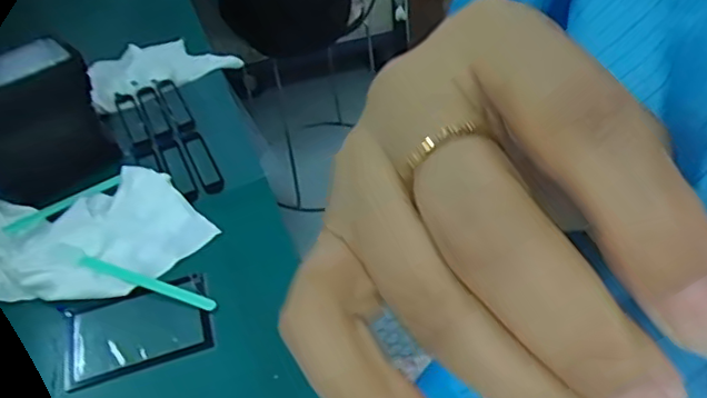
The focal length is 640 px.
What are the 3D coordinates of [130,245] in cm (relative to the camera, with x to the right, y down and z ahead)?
(-14.6, 3.0, 41.7)

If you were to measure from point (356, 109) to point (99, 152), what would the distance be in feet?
4.760

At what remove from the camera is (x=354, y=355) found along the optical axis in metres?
0.122

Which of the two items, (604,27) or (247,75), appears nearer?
(604,27)

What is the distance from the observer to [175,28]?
1.123 meters

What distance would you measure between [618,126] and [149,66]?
0.542 m

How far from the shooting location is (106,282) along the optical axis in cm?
39.5

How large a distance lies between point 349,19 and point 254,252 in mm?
1051

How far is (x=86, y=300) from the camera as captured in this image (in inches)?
15.46

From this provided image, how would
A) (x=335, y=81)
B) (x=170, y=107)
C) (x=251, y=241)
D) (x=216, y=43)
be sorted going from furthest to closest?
(x=335, y=81) > (x=216, y=43) > (x=170, y=107) > (x=251, y=241)

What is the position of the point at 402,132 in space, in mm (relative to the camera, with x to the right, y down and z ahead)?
(11, -14, 136)

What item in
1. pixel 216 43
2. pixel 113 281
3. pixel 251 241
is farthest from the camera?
pixel 216 43

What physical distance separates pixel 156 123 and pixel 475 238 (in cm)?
46.1

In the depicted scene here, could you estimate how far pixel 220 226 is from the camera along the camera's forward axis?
1.423 ft

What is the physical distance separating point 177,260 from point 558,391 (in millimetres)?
333

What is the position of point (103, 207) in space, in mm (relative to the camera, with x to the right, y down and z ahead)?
(-173, 6, 442)

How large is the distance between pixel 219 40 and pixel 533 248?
1.209 meters

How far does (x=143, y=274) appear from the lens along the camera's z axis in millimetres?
401

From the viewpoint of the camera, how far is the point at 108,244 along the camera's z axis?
0.418m

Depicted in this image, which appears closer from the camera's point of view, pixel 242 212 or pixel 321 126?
pixel 242 212

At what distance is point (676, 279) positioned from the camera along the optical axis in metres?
0.103

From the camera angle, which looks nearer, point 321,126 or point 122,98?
point 122,98

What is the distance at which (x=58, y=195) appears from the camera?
466 mm
